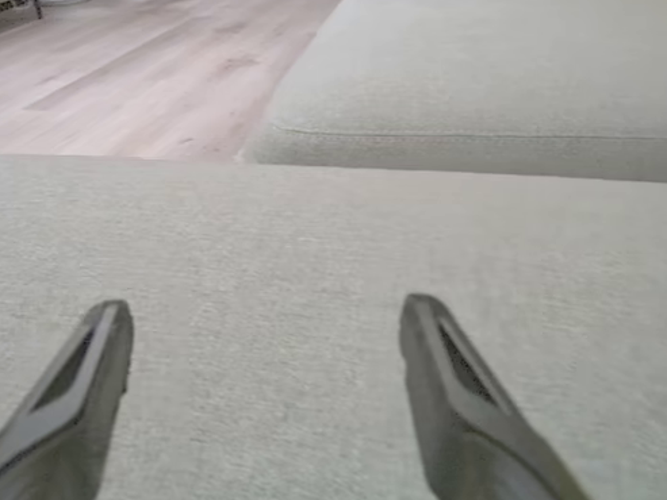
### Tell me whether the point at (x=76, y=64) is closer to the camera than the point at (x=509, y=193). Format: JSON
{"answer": false}

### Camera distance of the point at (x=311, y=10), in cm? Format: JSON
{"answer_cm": 274.9}

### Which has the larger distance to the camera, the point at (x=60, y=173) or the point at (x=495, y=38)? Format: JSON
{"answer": "point at (x=495, y=38)"}

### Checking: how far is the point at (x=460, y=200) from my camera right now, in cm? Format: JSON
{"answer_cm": 38.3}

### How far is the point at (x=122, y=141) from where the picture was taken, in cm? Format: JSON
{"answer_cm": 154.6}

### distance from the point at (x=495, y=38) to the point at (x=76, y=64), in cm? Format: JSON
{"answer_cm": 181.4}

